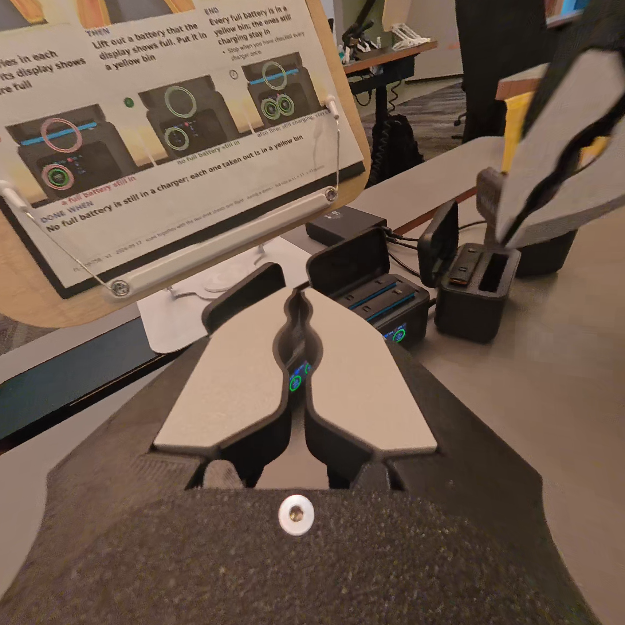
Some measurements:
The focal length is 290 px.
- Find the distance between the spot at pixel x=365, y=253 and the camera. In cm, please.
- 24.9cm
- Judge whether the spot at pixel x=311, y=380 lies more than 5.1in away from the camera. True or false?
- False
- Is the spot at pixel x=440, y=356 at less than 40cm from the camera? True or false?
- True
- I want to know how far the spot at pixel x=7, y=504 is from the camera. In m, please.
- 0.209m
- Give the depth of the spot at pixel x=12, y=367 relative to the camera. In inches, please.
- 13.1in
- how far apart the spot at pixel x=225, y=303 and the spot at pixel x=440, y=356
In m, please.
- 0.177m
